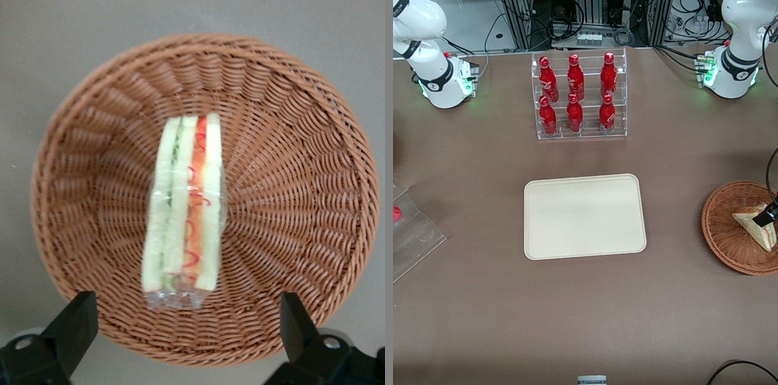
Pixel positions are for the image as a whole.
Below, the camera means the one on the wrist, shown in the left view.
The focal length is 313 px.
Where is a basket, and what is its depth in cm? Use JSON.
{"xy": [309, 201], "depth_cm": 30.2}
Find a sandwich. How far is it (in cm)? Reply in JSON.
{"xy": [184, 209], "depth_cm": 21.5}
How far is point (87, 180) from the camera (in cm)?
29.0
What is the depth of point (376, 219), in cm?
26.2
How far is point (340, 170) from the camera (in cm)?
27.2
